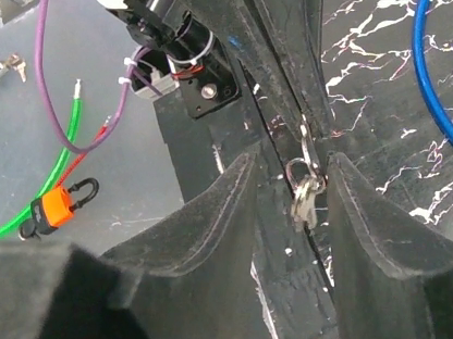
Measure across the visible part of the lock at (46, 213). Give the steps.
Real size ~ 11.0 cm
Edges: (19, 235), (91, 178)
Size in pixels = sqrt((91 - 19)**2 + (235 - 178)**2) = 92 px
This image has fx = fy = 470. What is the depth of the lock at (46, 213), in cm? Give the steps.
Depth = focal length * real size / size in pixels = 470 * 11.0 / 92 = 56.2 cm
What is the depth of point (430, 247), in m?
0.08
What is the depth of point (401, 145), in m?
0.47
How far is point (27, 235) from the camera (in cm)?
57.3
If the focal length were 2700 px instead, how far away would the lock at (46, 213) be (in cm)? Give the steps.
Depth = focal length * real size / size in pixels = 2700 * 11.0 / 92 = 322.8 cm
